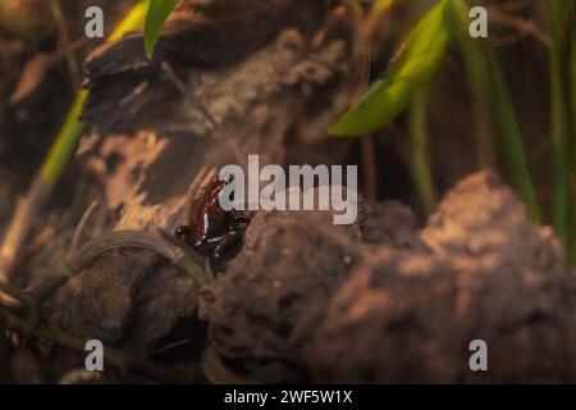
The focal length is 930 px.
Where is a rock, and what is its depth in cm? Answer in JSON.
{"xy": [277, 283], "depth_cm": 22.9}
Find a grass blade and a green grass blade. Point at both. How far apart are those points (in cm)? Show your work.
Grass blade: at (421, 151), depth ≈ 31.7 cm
Green grass blade: at (511, 135), depth ≈ 30.1 cm
Offset across the image ≈ 2.7 cm
Depth offset = 31.7 − 30.1 = 1.6 cm
Total distance = √(offset across the image² + depth offset²) = √(2.7² + 1.6²) = 3.1 cm
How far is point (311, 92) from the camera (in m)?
0.31
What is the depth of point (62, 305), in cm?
27.0
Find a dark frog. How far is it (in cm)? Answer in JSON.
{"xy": [213, 226], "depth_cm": 27.3}
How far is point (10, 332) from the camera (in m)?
0.27
